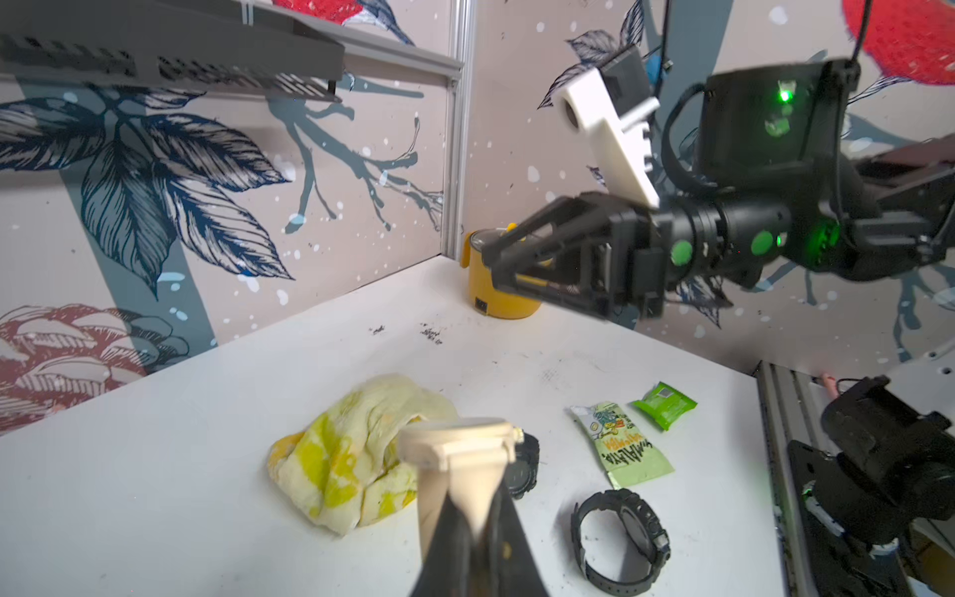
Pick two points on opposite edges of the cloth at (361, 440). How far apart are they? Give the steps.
Physical size ≈ 12.1 cm
Endpoints: (336, 403), (405, 505)
Size in pixels = sqrt((405 - 336)^2 + (505 - 403)^2) = 123 px
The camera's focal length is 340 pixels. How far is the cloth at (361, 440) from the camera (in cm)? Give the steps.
Depth = focal length * physical size / size in pixels = 340 * 12.1 / 123 = 33.4 cm
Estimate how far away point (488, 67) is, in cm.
74.2
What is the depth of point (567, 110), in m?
0.21
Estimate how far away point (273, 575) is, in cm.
27.8
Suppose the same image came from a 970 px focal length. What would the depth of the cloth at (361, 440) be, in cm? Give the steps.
Depth = focal length * physical size / size in pixels = 970 * 12.1 / 123 = 95.4 cm
